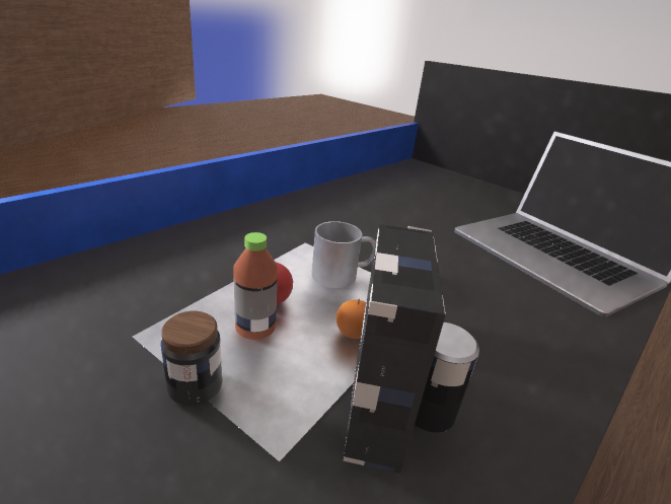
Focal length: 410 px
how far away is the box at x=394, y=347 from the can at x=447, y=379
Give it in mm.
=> Around 124 millimetres.
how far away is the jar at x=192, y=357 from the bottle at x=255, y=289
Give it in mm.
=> Around 136 millimetres.
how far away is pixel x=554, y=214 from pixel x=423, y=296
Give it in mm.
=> Around 825 millimetres.
